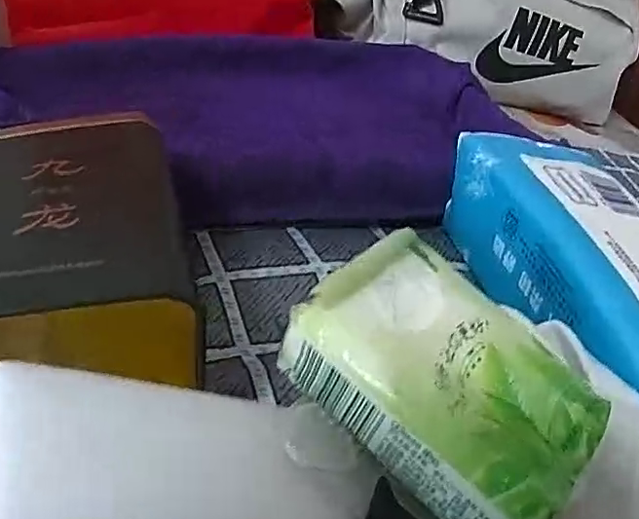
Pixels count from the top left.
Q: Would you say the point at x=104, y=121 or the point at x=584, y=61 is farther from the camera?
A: The point at x=584, y=61.
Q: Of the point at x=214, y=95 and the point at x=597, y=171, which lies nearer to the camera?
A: The point at x=597, y=171.
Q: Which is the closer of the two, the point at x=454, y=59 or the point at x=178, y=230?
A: The point at x=178, y=230.
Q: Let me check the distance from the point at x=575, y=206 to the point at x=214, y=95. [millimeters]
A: 251 mm.
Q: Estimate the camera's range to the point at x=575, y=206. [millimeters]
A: 238 mm.
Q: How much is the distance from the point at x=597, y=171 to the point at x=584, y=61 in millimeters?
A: 306 mm.
